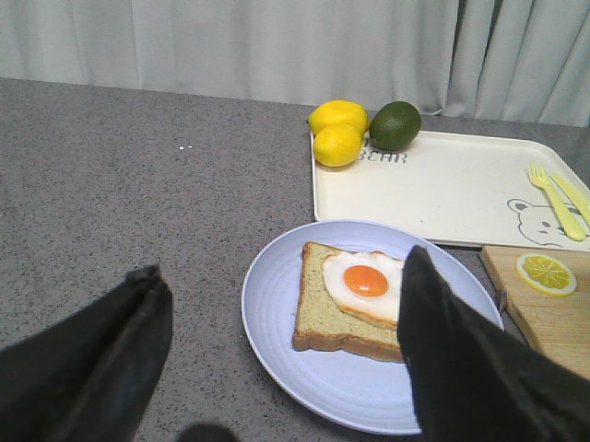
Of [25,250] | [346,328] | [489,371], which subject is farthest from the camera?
[25,250]

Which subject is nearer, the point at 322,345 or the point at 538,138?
the point at 322,345

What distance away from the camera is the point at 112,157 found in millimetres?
587

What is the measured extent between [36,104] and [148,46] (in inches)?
7.43

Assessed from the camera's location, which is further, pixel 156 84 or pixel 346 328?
pixel 156 84

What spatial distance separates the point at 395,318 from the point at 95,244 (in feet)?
0.984

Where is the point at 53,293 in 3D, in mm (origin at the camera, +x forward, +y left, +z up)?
(403, 214, -82)

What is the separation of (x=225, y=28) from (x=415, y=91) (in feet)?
1.090

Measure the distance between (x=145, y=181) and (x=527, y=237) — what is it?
0.460m

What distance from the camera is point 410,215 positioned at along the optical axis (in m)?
0.548

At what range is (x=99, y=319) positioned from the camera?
0.262 ft

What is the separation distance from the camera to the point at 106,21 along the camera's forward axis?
68.7 centimetres

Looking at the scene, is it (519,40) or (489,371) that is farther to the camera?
(519,40)

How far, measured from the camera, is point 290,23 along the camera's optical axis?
0.696m

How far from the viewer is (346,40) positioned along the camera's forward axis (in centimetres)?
71.5

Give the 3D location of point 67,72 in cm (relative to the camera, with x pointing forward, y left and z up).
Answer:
(73.9, 37.0, 20.8)

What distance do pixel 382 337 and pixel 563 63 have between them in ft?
2.069

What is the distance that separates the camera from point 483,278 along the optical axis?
47.0cm

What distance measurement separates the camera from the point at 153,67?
73.3cm

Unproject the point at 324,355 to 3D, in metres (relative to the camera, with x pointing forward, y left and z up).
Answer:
(0.378, -0.024, -0.129)

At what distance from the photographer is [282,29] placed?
0.701 metres

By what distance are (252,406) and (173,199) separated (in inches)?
10.64

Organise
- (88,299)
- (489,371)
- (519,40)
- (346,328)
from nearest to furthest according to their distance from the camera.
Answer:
(489,371), (346,328), (88,299), (519,40)
